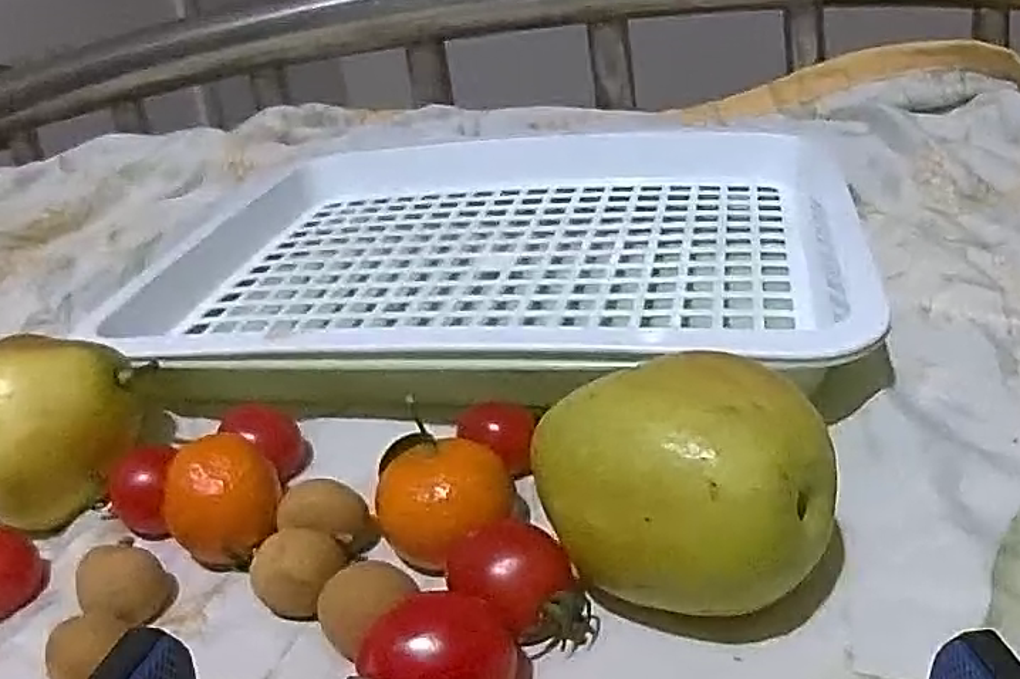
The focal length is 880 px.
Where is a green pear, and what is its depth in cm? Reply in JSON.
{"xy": [685, 483], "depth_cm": 18.2}
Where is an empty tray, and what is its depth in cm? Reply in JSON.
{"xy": [507, 260], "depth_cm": 39.7}
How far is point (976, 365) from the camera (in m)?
0.289
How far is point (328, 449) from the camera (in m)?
0.292
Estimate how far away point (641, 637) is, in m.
0.207
